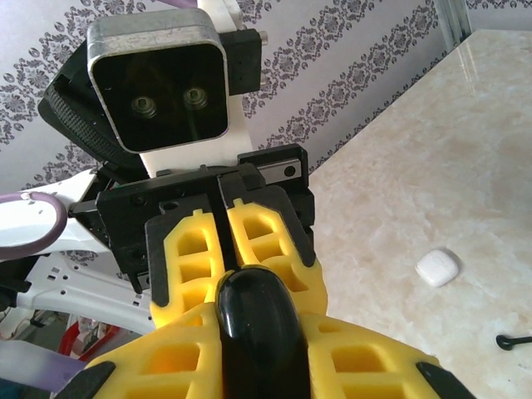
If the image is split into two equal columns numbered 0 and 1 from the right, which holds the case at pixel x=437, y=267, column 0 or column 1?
Column 0
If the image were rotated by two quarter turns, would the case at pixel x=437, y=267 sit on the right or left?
Left
